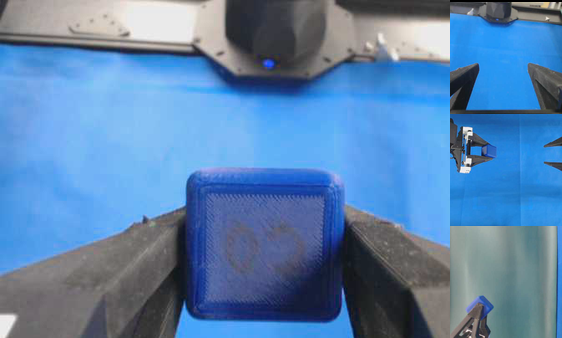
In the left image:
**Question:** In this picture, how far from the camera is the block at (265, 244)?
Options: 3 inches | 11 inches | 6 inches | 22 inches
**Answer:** 6 inches

